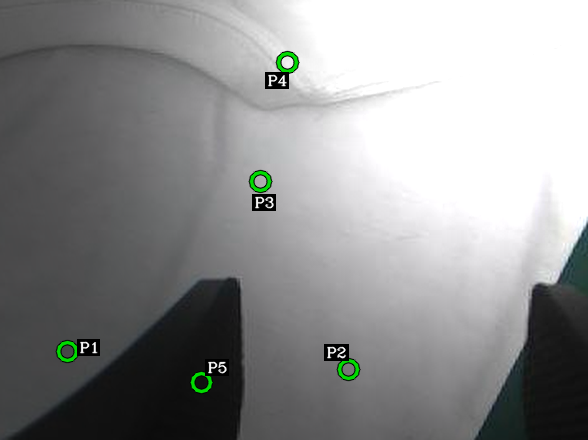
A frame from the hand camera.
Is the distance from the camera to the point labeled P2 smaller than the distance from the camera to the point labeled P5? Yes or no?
No
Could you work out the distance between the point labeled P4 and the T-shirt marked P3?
About 4.7 cm
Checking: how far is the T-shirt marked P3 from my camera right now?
About 31.7 cm
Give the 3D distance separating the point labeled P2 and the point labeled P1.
About 11.5 cm
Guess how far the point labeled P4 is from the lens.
About 30.9 cm
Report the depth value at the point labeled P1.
About 34.7 cm
